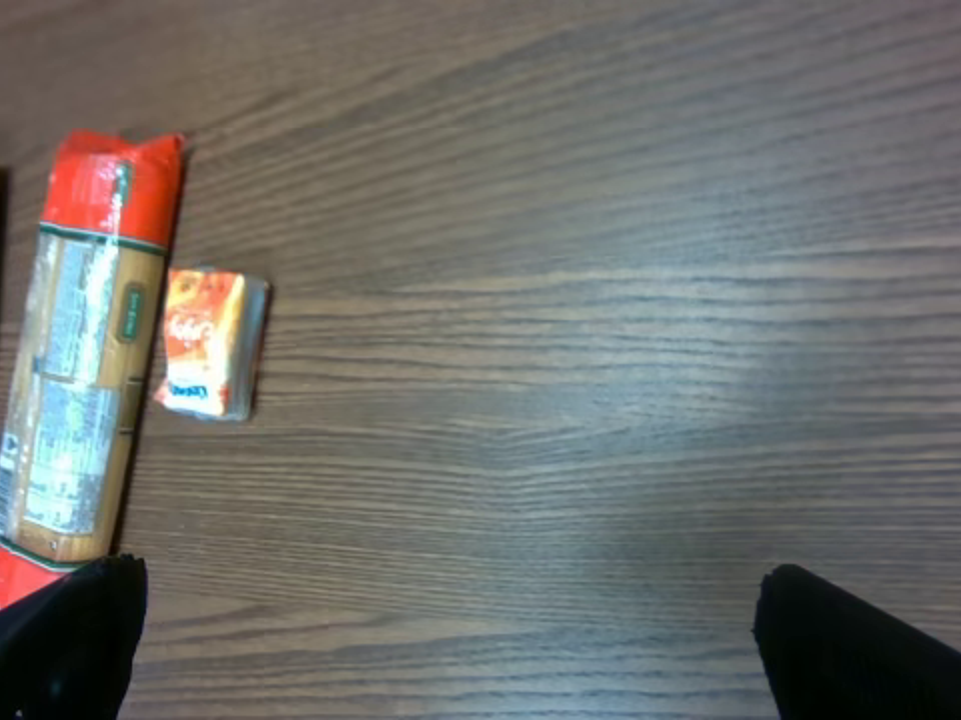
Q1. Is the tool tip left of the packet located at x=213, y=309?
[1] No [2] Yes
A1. [1] No

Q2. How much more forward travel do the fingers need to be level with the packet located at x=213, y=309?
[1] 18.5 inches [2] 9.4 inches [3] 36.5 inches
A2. [2] 9.4 inches

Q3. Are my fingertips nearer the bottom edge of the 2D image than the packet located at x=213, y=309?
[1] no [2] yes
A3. [2] yes

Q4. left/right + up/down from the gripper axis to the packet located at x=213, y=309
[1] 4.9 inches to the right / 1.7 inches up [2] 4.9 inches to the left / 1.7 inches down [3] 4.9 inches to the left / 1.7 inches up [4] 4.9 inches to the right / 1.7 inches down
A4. [2] 4.9 inches to the left / 1.7 inches down

